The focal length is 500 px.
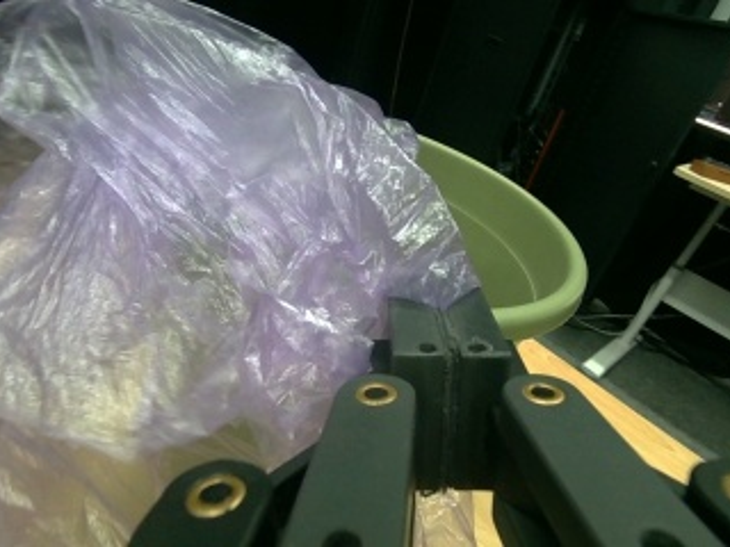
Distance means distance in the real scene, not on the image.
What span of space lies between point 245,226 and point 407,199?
4.0 centimetres

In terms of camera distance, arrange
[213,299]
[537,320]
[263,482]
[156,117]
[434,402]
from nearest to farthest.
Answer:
[263,482] → [434,402] → [213,299] → [156,117] → [537,320]

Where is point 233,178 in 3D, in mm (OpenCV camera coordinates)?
(-34, -25, 130)

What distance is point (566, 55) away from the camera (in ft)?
6.068

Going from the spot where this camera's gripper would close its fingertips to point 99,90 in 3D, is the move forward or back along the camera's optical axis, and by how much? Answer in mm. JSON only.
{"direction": "forward", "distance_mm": 37}

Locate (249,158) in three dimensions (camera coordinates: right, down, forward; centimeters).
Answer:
(-3.1, -3.1, 13.6)

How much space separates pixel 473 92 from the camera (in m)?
1.562

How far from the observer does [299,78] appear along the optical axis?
0.158 meters

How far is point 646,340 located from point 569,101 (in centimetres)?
100.3

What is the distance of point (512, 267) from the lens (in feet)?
0.910

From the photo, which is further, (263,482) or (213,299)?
(213,299)

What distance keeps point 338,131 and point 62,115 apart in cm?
7.6

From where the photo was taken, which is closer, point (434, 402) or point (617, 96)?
point (434, 402)

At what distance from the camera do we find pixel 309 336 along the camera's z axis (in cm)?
10.3

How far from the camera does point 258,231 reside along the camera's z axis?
0.119m

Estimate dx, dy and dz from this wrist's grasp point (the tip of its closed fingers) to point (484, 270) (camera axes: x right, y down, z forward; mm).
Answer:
(59, -9, 186)

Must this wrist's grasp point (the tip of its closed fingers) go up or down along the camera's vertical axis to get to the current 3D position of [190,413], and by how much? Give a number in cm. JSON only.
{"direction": "down", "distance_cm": 2.3}

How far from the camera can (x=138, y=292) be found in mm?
116

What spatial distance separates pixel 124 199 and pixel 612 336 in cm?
209.6

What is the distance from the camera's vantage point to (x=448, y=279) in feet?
0.350

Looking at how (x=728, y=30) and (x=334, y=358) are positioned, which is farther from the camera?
(x=728, y=30)

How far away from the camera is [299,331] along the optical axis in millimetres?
104

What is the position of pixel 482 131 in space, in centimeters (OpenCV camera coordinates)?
(38.1, -46.1, 158.7)

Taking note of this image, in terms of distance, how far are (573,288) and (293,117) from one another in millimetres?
125

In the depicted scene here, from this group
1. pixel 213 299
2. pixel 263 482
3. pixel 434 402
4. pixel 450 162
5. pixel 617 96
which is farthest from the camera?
pixel 617 96

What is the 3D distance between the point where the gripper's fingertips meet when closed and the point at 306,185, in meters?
0.045

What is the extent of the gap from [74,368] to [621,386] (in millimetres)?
1851
